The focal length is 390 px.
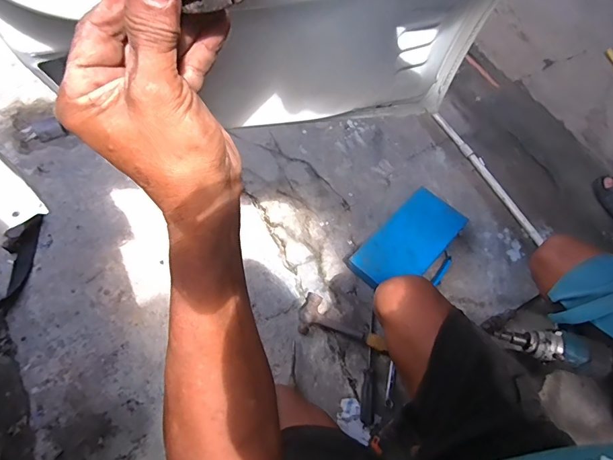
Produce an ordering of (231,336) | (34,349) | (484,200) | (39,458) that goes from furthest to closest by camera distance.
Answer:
(484,200) → (34,349) → (39,458) → (231,336)

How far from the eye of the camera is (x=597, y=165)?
1.120 meters

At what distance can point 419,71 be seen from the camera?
422 millimetres

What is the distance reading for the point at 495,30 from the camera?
1.416 meters

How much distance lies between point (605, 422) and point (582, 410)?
43mm

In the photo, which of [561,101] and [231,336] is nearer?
[231,336]

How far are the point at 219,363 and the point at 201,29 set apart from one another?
0.687 feet

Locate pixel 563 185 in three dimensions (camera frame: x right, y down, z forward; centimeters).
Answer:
(73.0, -12.5, 107.5)

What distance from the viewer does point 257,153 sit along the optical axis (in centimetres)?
111.1

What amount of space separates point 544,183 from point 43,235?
1.333 meters

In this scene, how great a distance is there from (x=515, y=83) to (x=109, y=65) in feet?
4.592

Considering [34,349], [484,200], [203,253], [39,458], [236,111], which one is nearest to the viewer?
[203,253]

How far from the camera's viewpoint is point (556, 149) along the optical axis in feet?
3.736

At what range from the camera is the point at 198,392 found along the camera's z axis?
0.859 feet

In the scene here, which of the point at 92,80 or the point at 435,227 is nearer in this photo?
the point at 92,80

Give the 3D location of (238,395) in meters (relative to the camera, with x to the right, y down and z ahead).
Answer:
(-0.047, 0.115, 0.270)

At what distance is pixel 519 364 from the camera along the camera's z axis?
2.416 feet

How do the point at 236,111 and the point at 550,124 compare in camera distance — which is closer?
the point at 236,111

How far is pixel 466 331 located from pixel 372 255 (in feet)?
1.136

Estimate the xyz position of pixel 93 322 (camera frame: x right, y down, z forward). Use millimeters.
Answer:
(-467, 204, 870)

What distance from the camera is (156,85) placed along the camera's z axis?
19.0 centimetres

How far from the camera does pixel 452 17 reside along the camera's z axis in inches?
14.66

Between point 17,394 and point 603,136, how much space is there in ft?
5.447
